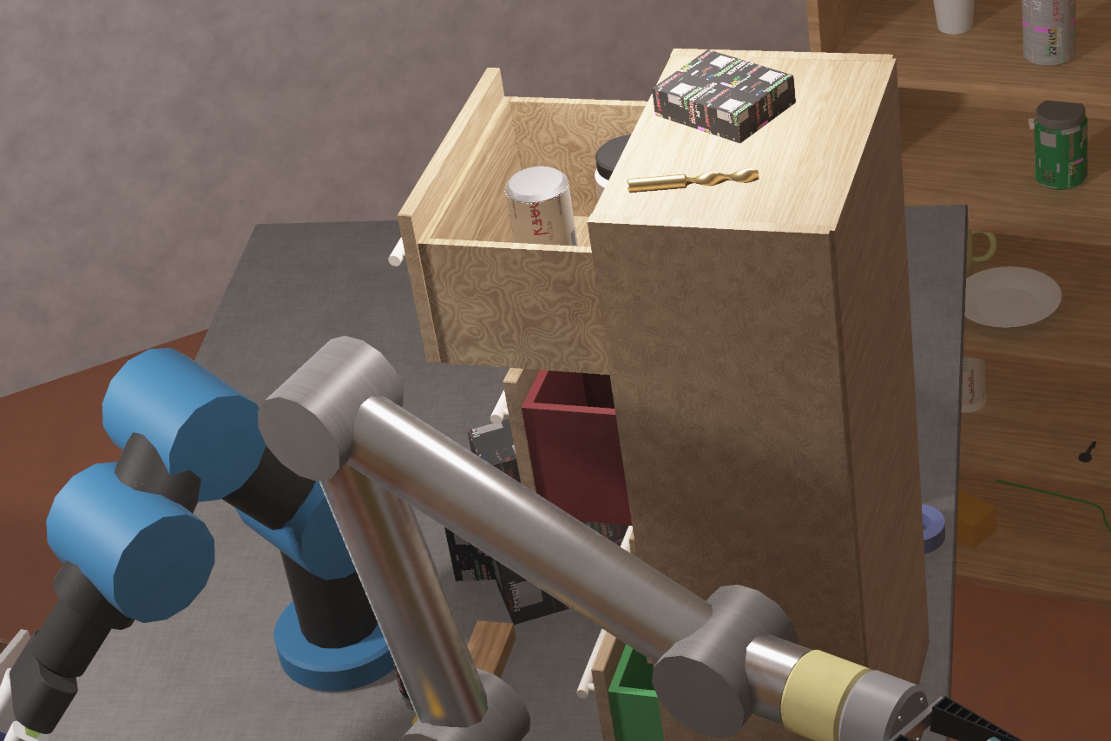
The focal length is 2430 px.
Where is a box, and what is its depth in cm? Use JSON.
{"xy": [724, 95], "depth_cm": 197.5}
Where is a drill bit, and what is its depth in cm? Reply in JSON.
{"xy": [686, 180], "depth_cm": 191.4}
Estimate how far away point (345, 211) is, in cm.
472.3
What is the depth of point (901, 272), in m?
2.135
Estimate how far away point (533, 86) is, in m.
4.738
